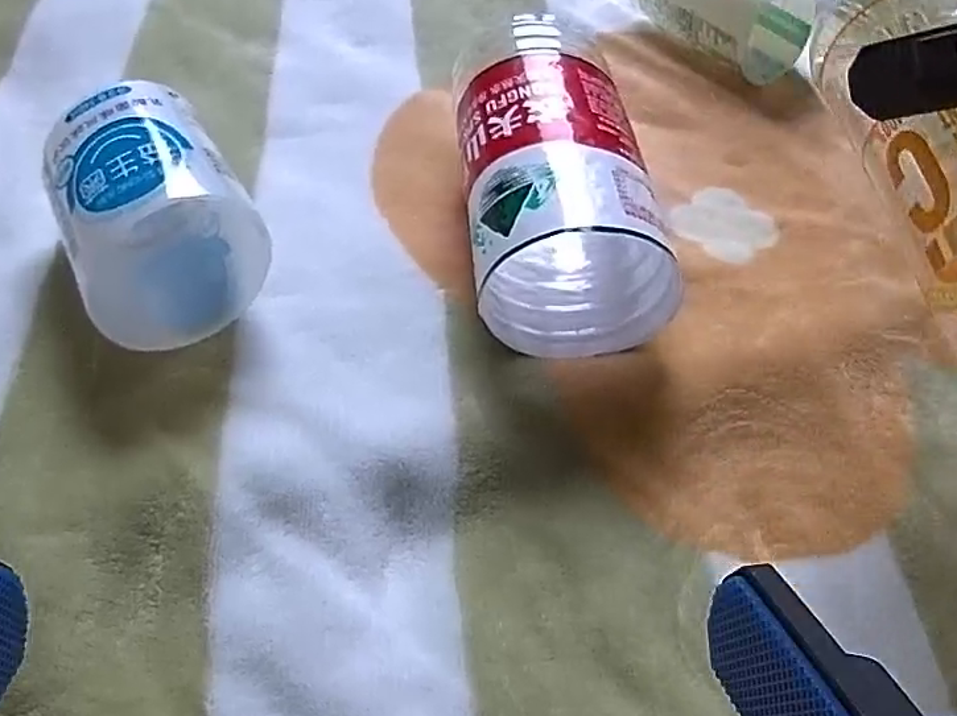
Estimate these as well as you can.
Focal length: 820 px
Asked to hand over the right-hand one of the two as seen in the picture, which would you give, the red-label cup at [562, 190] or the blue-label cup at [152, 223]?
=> the red-label cup
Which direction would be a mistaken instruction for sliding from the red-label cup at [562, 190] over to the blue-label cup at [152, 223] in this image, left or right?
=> right
